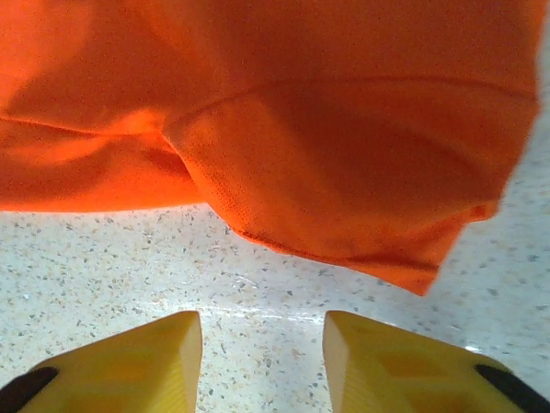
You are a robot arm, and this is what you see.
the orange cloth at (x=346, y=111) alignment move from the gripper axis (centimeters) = right 3.9; up 3.4
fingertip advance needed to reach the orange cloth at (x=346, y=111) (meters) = 0.098
